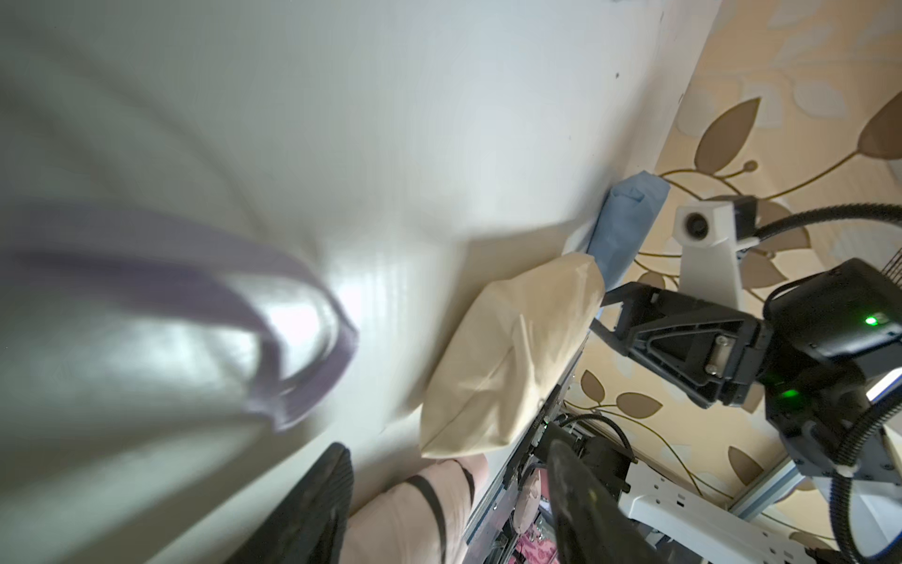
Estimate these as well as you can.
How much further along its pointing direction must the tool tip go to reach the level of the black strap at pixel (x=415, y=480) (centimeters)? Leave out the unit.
2.8
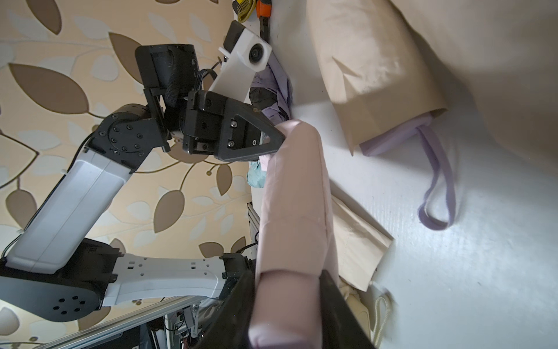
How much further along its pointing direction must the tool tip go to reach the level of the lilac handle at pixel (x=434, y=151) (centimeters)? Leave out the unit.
5.8
